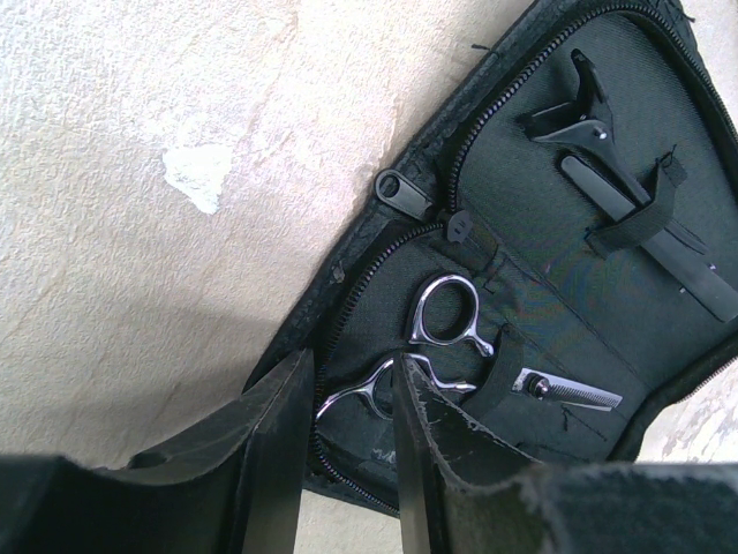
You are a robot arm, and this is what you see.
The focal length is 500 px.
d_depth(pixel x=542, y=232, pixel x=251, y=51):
6.0 cm
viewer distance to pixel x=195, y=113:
12.1 cm
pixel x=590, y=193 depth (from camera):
18.3 cm
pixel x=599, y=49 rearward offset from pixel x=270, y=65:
4.2 cm
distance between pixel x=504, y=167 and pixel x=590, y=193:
4.0 cm
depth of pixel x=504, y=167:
16.8 cm
